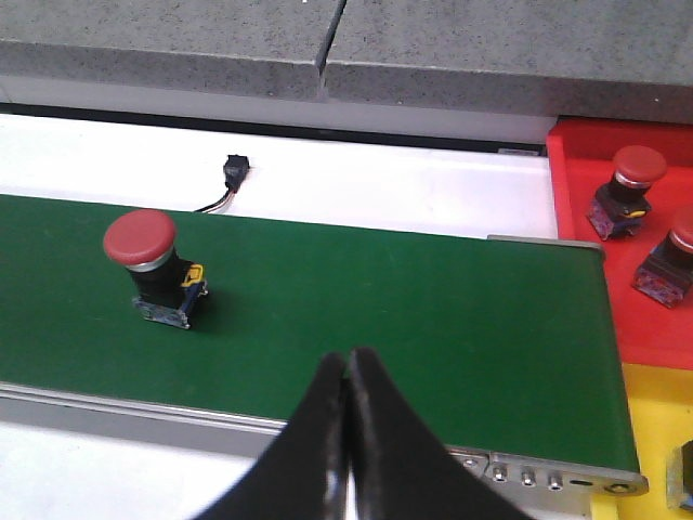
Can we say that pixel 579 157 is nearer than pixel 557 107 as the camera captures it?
No

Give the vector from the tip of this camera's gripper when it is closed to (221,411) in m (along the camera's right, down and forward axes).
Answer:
(-0.072, 0.061, 0.187)

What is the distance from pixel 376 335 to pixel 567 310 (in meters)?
0.12

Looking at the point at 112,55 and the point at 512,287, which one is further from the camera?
the point at 112,55

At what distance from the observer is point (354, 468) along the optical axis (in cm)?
9.1

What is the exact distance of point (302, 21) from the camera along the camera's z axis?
0.52m

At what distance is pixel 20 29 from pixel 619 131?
0.58 m

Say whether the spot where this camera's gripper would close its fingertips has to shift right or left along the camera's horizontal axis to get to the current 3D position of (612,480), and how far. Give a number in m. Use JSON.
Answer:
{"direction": "right", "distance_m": 0.134}

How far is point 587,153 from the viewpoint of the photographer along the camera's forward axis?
0.51 m

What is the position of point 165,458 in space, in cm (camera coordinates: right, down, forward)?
(-11.8, 14.0, 35.6)

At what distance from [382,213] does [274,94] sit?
15.6 cm

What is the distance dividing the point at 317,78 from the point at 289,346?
26.7 centimetres

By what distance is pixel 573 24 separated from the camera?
49.5 centimetres

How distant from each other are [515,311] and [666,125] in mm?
263

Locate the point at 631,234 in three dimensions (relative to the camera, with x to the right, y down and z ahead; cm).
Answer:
(23.9, -1.1, 44.5)

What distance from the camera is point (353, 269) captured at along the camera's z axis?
36.0cm

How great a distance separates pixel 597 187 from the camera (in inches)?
19.32

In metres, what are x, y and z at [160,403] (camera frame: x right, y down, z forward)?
(-0.105, 0.089, 0.308)

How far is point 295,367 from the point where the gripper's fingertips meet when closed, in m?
0.21

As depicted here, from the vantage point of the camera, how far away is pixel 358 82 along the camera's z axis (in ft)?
1.59

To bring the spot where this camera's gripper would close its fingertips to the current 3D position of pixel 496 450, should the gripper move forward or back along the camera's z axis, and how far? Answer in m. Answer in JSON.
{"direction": "forward", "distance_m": 0.166}

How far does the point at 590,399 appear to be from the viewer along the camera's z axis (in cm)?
29.9

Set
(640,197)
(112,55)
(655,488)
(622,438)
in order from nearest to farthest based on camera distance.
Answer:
(622,438) → (655,488) → (640,197) → (112,55)

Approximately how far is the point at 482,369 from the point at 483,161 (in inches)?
10.54

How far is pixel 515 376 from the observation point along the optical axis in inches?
12.14

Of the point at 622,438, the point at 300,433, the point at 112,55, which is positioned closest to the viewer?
the point at 300,433
